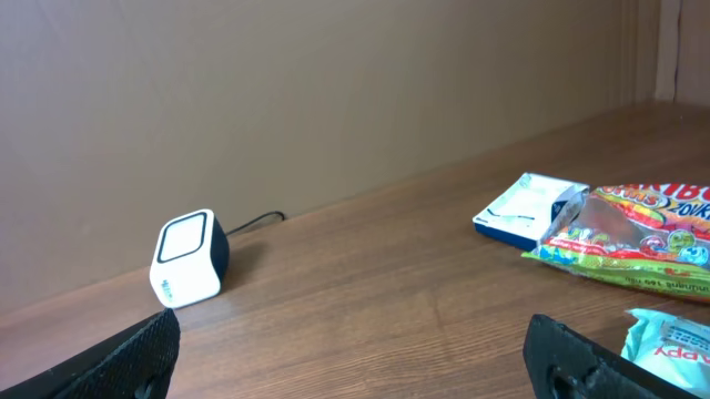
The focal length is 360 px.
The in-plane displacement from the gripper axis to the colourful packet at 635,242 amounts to 25 cm right and 10 cm down.
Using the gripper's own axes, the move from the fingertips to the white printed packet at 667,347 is 18 cm right, 9 cm down and 8 cm forward.
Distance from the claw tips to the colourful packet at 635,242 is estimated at 34 cm.
